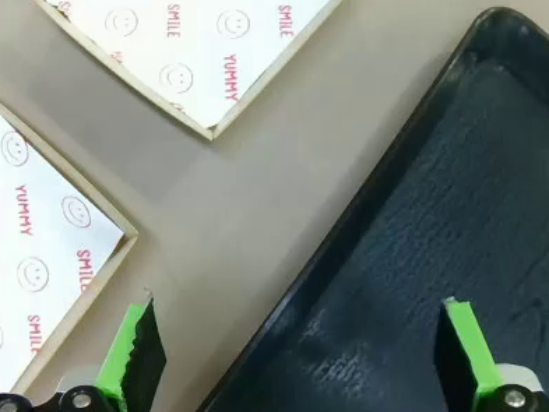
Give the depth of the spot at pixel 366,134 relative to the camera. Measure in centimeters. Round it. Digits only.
27
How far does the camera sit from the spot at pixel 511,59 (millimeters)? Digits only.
273
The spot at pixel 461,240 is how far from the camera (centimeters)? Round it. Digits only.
26
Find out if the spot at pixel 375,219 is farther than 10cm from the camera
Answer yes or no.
yes
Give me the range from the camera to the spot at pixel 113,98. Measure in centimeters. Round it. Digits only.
25
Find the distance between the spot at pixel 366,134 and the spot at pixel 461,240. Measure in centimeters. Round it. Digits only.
8
